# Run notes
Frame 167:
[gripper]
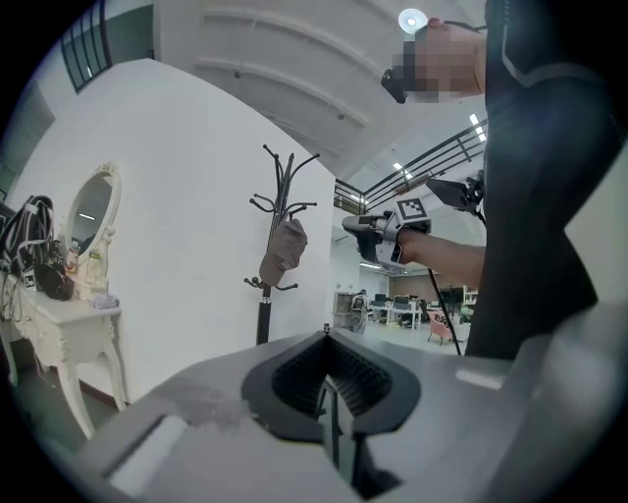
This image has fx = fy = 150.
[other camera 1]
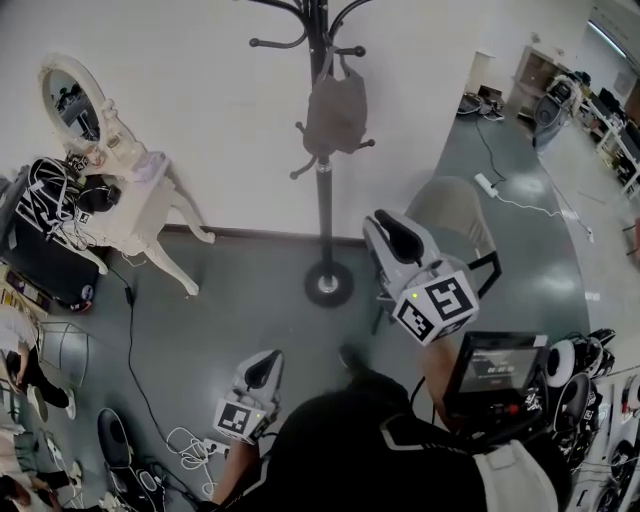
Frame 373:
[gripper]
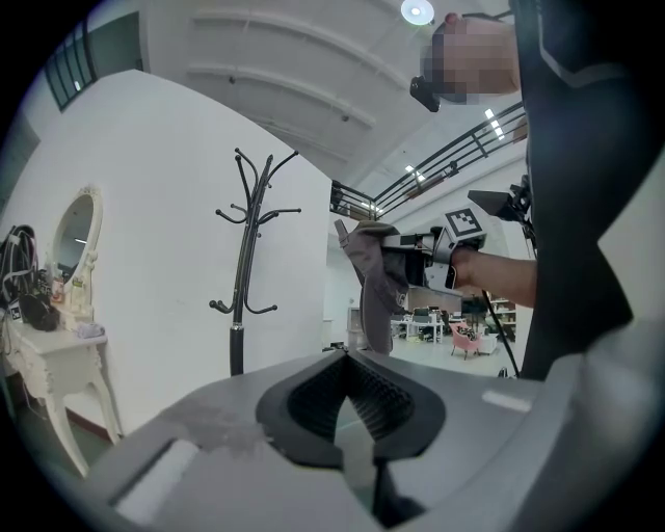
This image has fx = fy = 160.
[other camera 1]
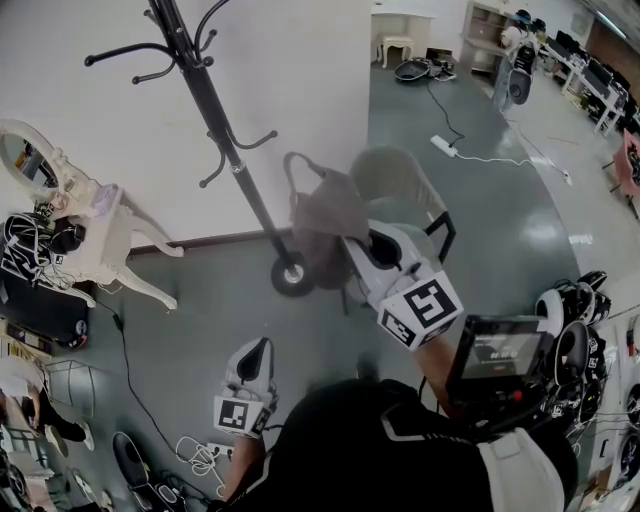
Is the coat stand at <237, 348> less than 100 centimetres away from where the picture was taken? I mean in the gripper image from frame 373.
Yes.
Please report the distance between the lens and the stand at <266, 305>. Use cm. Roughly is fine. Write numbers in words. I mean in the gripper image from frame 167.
Fifty-seven centimetres.
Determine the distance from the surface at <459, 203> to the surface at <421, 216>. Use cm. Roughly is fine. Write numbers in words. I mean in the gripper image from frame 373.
Seventy-one centimetres.
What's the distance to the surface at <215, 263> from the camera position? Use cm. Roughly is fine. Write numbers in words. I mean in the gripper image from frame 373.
Seventy centimetres.
